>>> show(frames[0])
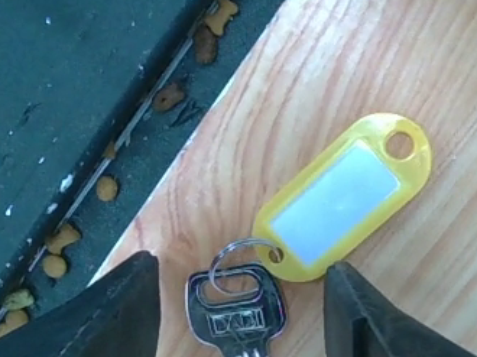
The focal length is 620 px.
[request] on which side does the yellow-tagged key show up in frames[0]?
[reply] right
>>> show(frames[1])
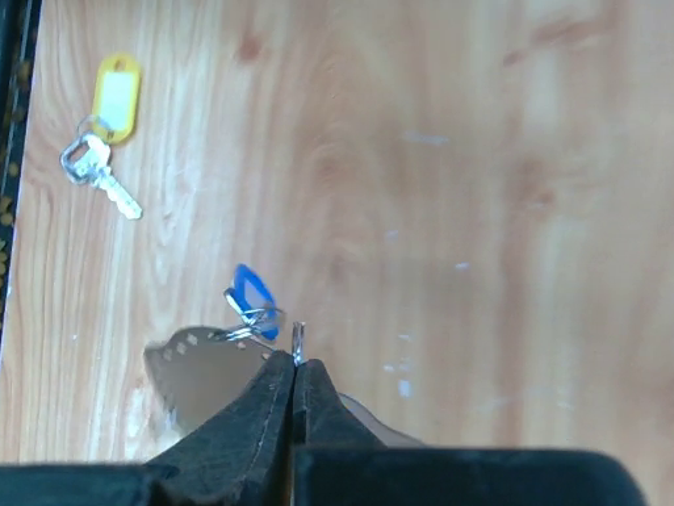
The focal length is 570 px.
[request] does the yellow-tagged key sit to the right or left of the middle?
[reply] left
